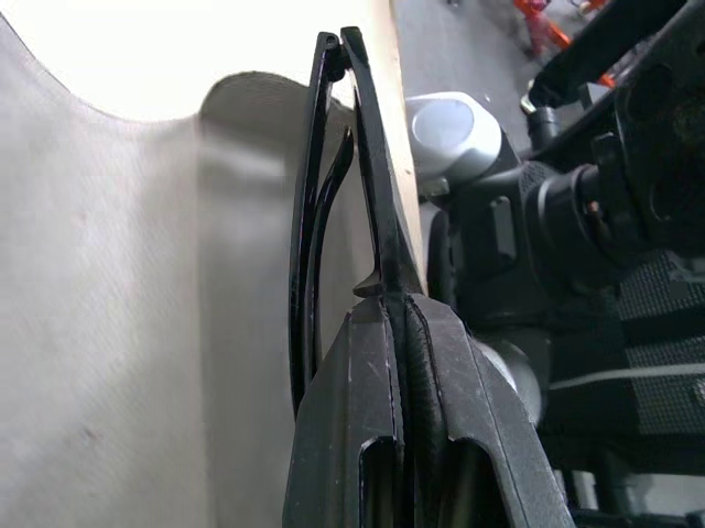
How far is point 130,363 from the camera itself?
10.5 cm

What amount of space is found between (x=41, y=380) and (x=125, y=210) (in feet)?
0.153

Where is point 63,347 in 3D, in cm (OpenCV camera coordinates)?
(-6.7, 1.8, 10.0)

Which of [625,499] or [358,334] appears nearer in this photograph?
[358,334]

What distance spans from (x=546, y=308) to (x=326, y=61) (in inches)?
9.86

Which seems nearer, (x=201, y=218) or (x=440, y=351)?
(x=440, y=351)

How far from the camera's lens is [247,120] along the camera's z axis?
5.75 inches

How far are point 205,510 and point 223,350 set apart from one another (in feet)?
0.127

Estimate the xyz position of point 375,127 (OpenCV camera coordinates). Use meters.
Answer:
(0.006, -0.035, 0.106)

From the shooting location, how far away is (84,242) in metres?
0.109

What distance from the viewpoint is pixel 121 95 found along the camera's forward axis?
5.00 inches

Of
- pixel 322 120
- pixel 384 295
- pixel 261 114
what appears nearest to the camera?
pixel 384 295

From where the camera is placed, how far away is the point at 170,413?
4.17 inches

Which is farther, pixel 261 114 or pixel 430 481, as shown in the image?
pixel 261 114

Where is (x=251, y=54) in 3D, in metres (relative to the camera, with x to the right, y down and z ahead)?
(-0.036, -0.079, 0.157)

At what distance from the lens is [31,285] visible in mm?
101

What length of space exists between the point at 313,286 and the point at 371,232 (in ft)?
0.094

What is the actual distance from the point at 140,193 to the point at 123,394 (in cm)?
5.4

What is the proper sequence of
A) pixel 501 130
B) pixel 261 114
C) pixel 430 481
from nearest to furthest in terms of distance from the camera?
pixel 430 481 < pixel 261 114 < pixel 501 130

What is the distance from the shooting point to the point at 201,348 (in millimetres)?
114

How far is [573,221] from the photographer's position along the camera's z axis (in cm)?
27.8

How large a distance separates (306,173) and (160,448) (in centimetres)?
7.8

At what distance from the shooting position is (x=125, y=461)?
9.8cm
